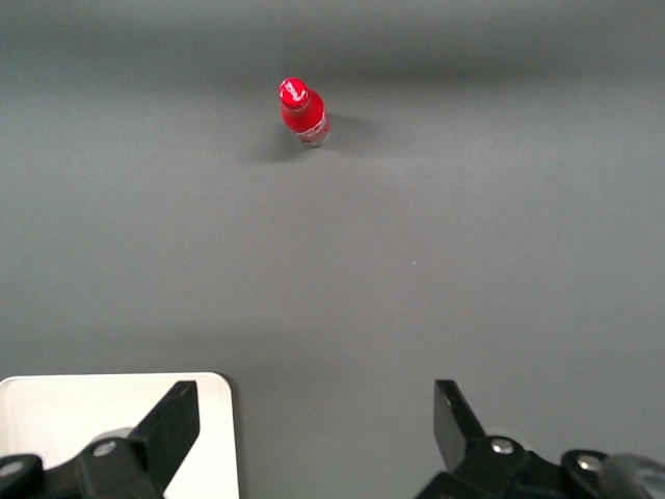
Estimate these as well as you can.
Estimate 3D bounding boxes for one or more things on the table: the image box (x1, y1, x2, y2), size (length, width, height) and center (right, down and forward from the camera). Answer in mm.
- red bottle: [280, 78, 330, 147]; [49, 47, 163]; [-28, -158, 496] mm

